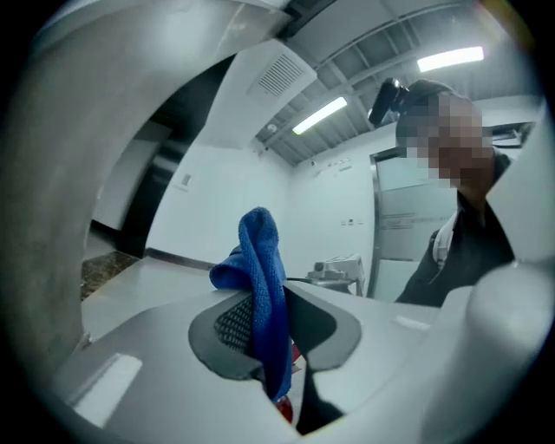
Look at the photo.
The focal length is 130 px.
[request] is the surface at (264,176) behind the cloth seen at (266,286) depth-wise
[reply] yes
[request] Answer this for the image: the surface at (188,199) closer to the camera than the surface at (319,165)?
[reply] yes
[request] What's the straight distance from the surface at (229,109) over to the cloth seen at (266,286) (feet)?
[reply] 8.7 ft
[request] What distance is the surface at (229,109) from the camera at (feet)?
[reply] 5.8 ft
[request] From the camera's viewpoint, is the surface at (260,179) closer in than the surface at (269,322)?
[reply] no
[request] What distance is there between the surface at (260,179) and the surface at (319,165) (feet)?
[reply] 4.9 ft
